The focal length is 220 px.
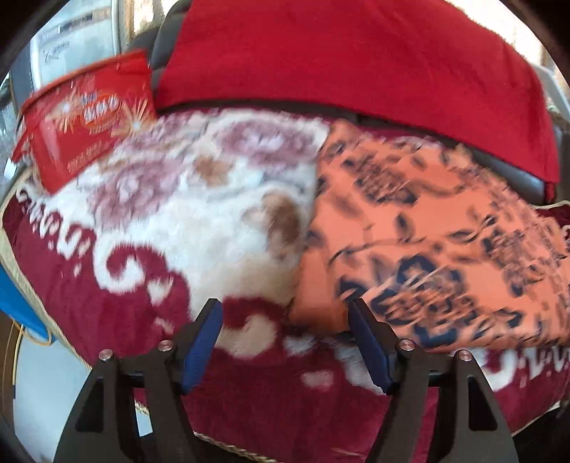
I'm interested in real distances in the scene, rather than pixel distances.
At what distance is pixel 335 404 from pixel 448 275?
4.37 inches

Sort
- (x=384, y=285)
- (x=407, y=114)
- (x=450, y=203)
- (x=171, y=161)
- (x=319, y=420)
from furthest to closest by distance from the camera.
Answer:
1. (x=407, y=114)
2. (x=171, y=161)
3. (x=450, y=203)
4. (x=384, y=285)
5. (x=319, y=420)

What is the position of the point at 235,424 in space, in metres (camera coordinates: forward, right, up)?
(0.088, -0.027, -0.101)

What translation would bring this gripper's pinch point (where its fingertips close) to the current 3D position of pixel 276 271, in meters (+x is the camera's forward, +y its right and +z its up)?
(0.021, -0.005, 0.015)

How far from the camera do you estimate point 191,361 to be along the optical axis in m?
0.068

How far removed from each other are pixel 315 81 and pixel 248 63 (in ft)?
0.501

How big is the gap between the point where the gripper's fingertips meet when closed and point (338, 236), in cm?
5.3

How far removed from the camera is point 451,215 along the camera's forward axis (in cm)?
14.9

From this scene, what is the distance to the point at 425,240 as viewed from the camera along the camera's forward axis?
0.462 ft

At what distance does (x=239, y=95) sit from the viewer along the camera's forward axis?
37.4 centimetres

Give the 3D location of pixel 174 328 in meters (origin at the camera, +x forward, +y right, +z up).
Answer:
(0.118, -0.069, -0.054)

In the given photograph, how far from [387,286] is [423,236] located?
0.186ft

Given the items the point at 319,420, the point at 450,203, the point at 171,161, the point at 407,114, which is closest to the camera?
the point at 319,420

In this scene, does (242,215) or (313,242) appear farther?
(242,215)

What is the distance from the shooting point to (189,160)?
21.4 centimetres

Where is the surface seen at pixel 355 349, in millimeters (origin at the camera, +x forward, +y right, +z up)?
(120, 44, -67)

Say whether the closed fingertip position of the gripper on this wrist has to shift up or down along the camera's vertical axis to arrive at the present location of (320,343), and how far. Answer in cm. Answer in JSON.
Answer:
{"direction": "down", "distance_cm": 2.7}

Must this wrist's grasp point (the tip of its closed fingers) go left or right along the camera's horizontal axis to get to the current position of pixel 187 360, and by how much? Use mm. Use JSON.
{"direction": "left", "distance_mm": 35}

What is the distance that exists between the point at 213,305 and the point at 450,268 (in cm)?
15.4

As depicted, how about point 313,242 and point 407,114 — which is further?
point 407,114

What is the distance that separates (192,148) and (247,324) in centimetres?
21.7

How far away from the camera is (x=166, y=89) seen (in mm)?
391

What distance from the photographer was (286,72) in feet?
1.132

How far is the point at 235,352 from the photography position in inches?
4.49

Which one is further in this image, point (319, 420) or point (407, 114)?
point (407, 114)

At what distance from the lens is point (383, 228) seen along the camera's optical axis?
0.491 ft

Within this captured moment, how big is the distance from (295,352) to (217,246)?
0.091m
